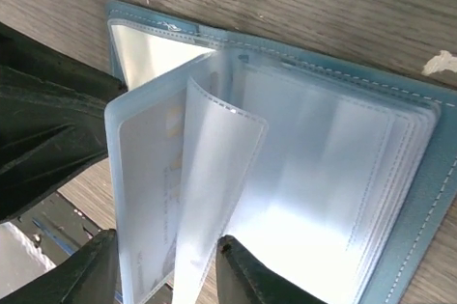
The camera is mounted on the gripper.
Should the end effector go left or right so it's aligned with the teal card holder near <449, 174>? Return JSON.
Answer: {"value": "right"}
Is the whitish credit card near <151, 184> within a radius of 2 in around the gripper fingertips? Return JSON.
Answer: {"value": true}
